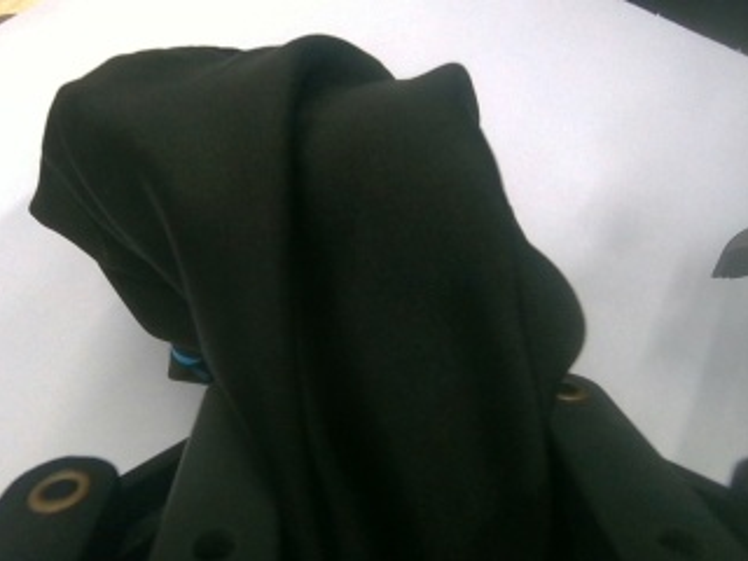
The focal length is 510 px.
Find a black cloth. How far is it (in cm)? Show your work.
Location: (272, 181)
Opposite edges: (219, 384), (499, 176)
Span in pixels = √((499 − 219)² + (384 − 176)²) = 349 px
Real span ≈ 5.1 cm
Distance = focal length × real span / span in pixels = 510 × 5.1 / 349 = 7.5 cm
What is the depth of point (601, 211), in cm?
23.8
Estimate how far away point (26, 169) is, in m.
0.22
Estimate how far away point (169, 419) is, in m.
0.18
